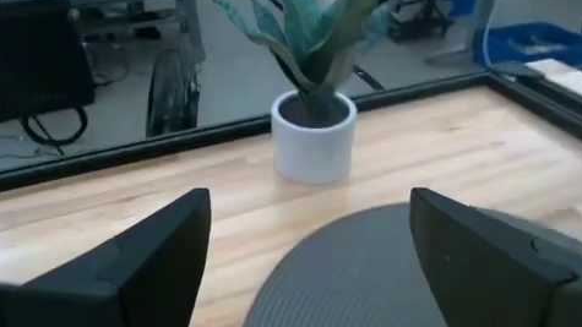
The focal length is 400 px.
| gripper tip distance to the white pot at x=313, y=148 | 12.4 inches. |
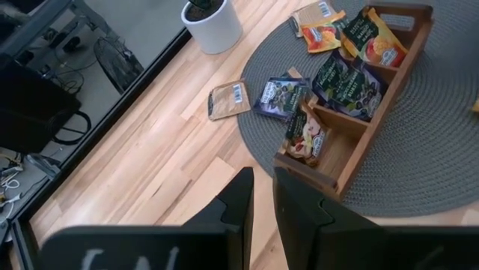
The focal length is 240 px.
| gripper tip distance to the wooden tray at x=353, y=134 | 8.5 inches. |
